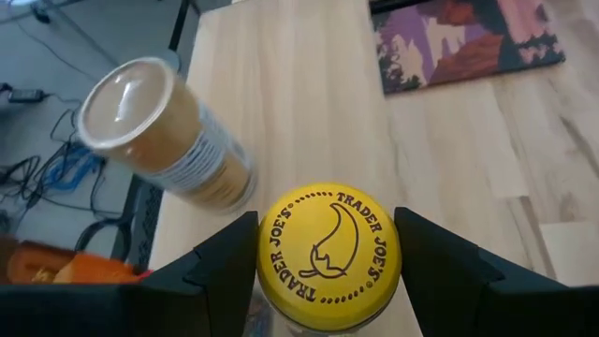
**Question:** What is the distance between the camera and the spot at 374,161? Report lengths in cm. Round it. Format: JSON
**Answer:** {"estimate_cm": 22}

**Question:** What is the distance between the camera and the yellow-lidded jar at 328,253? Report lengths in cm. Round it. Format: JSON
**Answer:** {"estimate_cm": 9}

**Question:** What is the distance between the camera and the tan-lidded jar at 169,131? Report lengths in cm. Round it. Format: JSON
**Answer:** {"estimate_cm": 15}

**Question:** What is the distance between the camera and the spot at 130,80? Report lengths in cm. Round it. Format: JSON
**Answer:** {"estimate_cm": 16}

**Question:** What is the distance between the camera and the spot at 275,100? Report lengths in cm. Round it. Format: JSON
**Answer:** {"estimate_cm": 28}

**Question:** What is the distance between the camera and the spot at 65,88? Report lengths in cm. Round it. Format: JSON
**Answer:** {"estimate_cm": 201}

